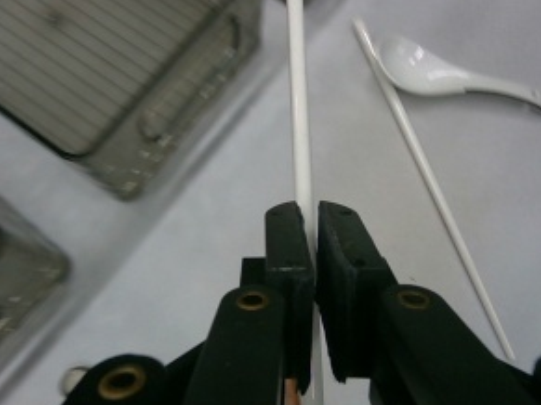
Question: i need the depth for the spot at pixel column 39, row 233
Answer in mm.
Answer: 243 millimetres.

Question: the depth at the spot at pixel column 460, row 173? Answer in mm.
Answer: 269 millimetres.

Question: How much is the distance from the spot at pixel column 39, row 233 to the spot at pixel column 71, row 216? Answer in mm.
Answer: 20 millimetres.

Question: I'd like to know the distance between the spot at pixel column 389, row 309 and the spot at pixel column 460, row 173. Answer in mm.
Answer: 233 millimetres.

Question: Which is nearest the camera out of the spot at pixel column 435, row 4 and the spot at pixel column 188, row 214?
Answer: The spot at pixel column 188, row 214.

